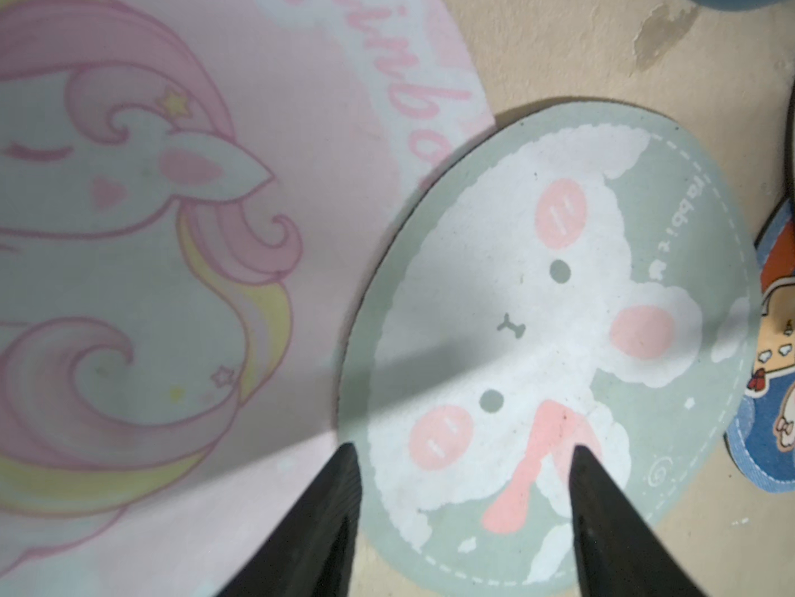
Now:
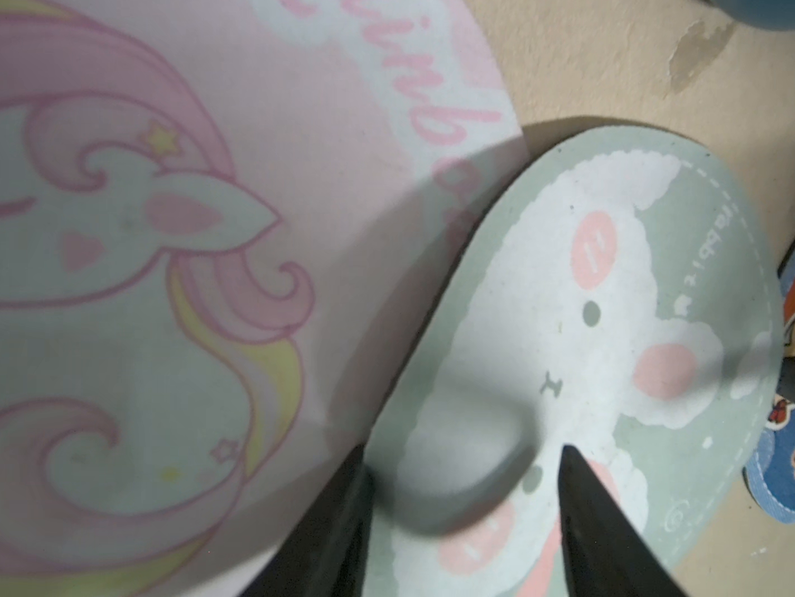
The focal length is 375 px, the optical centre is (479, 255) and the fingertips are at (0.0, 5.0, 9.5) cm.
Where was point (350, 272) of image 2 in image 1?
[333, 226]
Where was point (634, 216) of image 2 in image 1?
[604, 185]
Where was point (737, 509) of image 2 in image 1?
[718, 475]
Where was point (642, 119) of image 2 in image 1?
[610, 95]
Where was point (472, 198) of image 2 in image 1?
[439, 165]
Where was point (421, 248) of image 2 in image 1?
[397, 209]
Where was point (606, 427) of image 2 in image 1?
[581, 379]
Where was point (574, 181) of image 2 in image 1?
[538, 151]
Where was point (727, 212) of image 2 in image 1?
[699, 182]
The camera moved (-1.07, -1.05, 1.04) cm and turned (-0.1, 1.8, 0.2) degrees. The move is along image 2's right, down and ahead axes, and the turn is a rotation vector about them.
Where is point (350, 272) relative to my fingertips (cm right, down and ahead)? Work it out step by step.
Same point in image 1: (333, 226)
Lens distortion: small, but non-square pixels can throw off triangulation
Depth by eye ~ 8.2 cm
Right of the camera = (x - centre x) * depth / focal length = (350 - 479) * 8.2 / 375 = -2.8 cm
Down from the camera = (y - centre y) * depth / focal length = (272 - 255) * 8.2 / 375 = 0.4 cm
From the fingertips = (right, down, depth) - fingertips = (-2.8, 0.4, 8.2) - (0.0, 5.0, 9.5) = (-2.8, -4.6, -1.3) cm
Between the fingers? no
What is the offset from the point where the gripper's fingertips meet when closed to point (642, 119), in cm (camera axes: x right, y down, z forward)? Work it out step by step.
Same point in image 1: (610, 95)
Lens distortion: small
Without the rotation = (610, 95) rotated by (0.1, -1.8, -0.2) degrees = (596, 95)
Disparity in x = 596 - 642 = -46 px
Pixels from centre = 596 - 479 = 117 px
Depth = (focal length * move right - pixels from centre * move ahead) / disparity = (375 * (-1.07) - 117 * 1.04) / (-46) = (-401.25 - 121.68) / (-46) = -522.93 / (-46) = 11.4 cm
Right of the camera ~ 5.0 cm
Down from the camera ~ -3.9 cm
From the fingertips = (right, down, depth) - fingertips = (5.0, -3.9, 11.4) - (0.0, 5.0, 9.5) = (5.0, -8.9, 1.9) cm
Between the fingers? no
